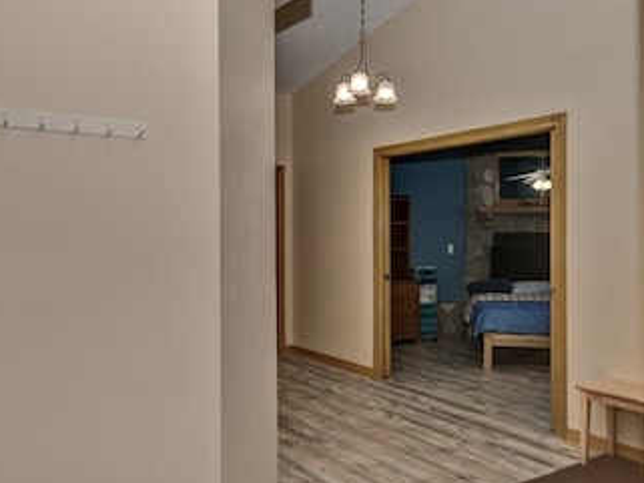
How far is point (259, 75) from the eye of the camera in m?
2.38

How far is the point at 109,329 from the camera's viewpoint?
1715mm

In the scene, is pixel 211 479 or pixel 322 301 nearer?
pixel 211 479

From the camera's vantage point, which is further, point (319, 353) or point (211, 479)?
point (319, 353)

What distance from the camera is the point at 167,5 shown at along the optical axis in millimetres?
1809

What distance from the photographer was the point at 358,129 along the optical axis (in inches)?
218

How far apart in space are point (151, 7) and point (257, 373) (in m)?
1.35

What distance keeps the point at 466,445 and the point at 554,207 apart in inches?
64.2

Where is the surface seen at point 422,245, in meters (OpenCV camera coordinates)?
(1.40, 0.06, 8.62)

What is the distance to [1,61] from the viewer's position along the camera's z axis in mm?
1557

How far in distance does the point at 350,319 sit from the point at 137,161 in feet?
13.6

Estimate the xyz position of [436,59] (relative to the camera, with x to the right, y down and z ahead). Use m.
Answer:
(0.87, -1.40, 4.72)

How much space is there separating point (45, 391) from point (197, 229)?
0.63 m

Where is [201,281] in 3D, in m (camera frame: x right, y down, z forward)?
(-0.38, 0.13, 1.88)

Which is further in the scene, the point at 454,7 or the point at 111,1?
the point at 454,7

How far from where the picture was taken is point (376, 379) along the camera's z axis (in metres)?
5.38

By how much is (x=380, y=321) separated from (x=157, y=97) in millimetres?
3898

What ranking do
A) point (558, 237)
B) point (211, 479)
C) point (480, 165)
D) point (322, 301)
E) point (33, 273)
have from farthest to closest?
1. point (480, 165)
2. point (322, 301)
3. point (558, 237)
4. point (211, 479)
5. point (33, 273)

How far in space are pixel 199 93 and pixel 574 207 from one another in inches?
112

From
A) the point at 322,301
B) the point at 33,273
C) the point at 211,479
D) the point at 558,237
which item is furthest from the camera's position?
the point at 322,301

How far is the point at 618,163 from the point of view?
11.9 ft

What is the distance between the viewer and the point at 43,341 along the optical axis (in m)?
1.61

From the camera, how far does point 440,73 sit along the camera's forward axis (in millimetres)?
4694
